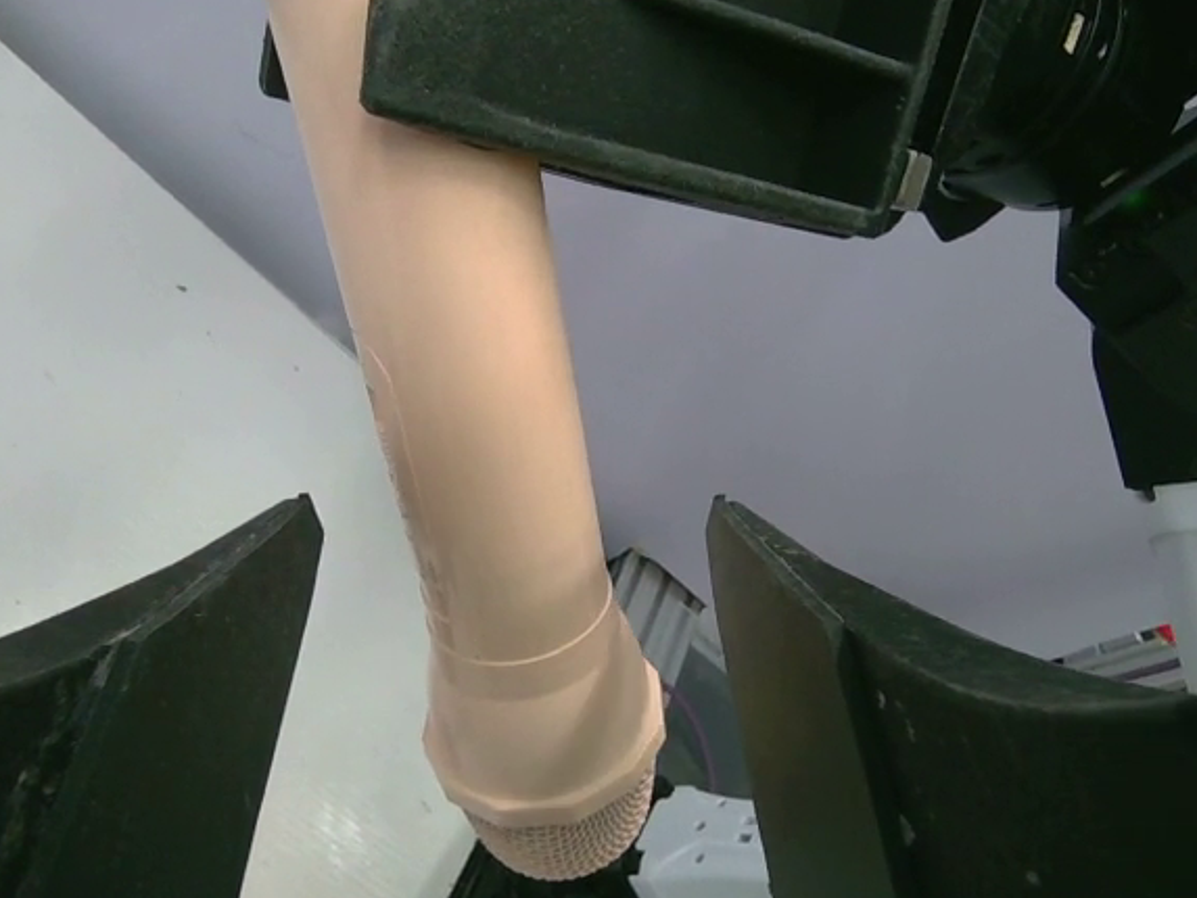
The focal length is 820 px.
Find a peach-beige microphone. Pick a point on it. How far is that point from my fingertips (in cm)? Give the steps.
Where the fingertips would meet: at (511, 520), depth ≈ 14.9 cm
Peach-beige microphone: at (544, 725), depth ≈ 14.4 cm
Forward = object depth - fingertip depth = 14.4 - 14.9 = -0.5 cm
Right of the fingertips ≈ 0.6 cm
Down from the fingertips ≈ 3.6 cm
Total distance = sqrt(forward^2 + right^2 + down^2) = sqrt((-0.5)^2 + 0.6^2 + 3.6^2) = 3.7 cm
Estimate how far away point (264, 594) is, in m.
0.12
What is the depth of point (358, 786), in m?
0.53
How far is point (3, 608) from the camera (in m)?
0.47
